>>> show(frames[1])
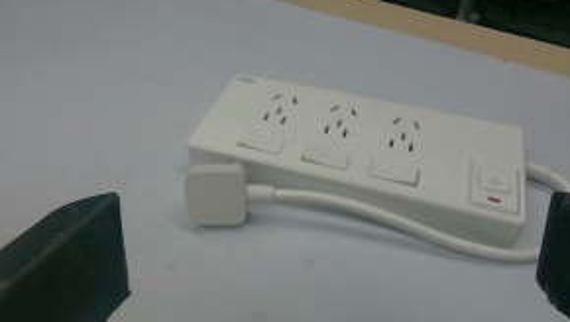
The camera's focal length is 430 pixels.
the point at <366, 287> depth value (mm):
235
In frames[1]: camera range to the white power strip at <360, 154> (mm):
275
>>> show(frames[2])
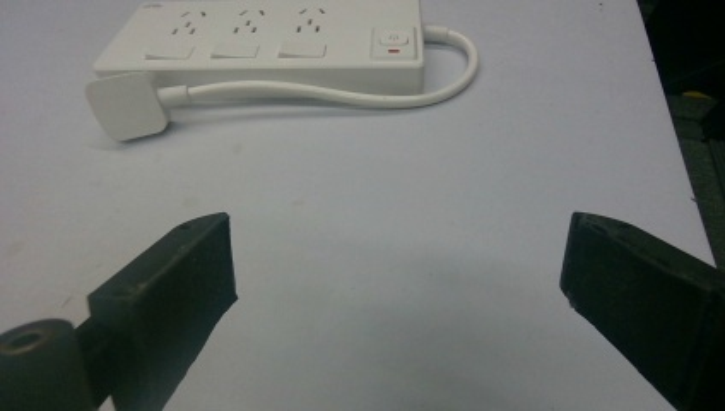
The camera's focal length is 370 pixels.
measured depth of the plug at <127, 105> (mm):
216
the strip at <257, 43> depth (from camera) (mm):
244
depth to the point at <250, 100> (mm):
249
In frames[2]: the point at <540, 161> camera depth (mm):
206
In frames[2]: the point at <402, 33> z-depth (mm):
238
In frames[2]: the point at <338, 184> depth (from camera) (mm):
203
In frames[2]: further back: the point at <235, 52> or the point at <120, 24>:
point at <120, 24>
